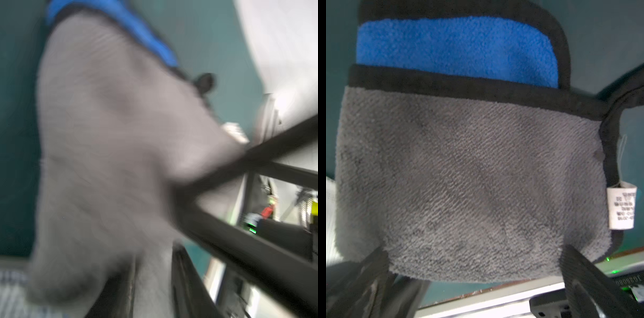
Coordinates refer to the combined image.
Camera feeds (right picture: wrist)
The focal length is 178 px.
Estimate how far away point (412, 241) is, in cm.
9.2
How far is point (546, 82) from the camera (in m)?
0.10
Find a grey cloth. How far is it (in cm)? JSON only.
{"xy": [468, 176], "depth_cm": 9.7}
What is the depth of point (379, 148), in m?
0.10
